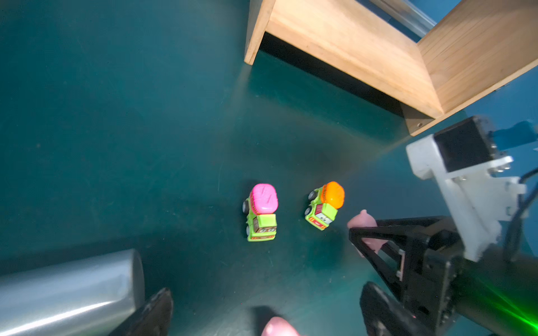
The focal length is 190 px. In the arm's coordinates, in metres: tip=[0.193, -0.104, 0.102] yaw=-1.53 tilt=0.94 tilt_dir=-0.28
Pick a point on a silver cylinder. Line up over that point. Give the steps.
Silver cylinder: at (67, 287)
Where the gripper would land: (222, 285)
Gap right in the picture ≈ -0.098 m
Gap up in the picture ≈ 0.004 m
Picture right, in the arm's axes = (cos(yaw), sin(yaw)) = (cos(-1.53), sin(-1.53)) = (0.041, -0.999)
Picture up, in the arm's axes = (-sin(yaw), cos(yaw)) = (0.999, 0.041)
Move = gap right * picture right + gap up * picture up = -0.098 * (0.041, -0.999) + 0.004 * (0.999, 0.041) = (0.000, 0.098) m
New position = tip + move = (0.193, -0.104) + (0.000, 0.098) = (0.193, -0.006) m
Distance to move = sqrt(0.000^2 + 0.098^2) = 0.098 m
Lined up before the move (within 0.02 m)? 0.098 >= 0.02, so no
